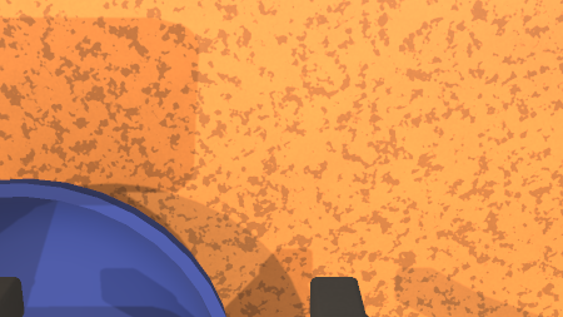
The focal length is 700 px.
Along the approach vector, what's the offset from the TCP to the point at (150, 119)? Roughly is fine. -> About 3 cm
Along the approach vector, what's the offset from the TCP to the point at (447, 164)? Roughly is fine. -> About 3 cm
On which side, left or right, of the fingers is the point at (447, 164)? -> Right
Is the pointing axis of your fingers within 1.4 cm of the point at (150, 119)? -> Nope
